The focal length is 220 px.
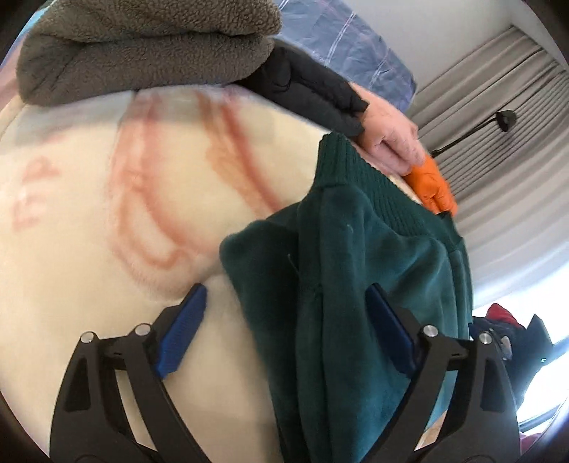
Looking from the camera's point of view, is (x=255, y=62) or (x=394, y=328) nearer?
(x=394, y=328)

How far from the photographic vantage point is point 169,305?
8.3 centimetres

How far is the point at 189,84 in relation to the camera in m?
0.156

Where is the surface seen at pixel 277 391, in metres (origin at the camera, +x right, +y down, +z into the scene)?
(-0.003, 0.079, 0.083)

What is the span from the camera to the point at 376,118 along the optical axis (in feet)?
1.082

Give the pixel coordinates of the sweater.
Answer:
[345,261]

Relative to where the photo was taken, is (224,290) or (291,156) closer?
(224,290)

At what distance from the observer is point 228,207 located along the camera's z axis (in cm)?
12.8

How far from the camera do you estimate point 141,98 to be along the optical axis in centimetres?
12.6

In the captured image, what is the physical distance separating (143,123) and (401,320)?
0.616 feet

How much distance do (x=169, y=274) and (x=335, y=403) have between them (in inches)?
3.59

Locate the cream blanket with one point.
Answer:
[88, 214]

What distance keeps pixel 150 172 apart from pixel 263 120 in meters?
0.127

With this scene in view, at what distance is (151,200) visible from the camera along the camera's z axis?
0.328 ft

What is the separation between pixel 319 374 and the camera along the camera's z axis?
0.248 ft

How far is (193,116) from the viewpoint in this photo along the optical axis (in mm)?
146

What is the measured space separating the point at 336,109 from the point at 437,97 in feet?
5.250

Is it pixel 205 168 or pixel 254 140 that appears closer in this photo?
pixel 205 168

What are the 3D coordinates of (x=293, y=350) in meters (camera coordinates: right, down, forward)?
(0.004, 0.058, 0.091)
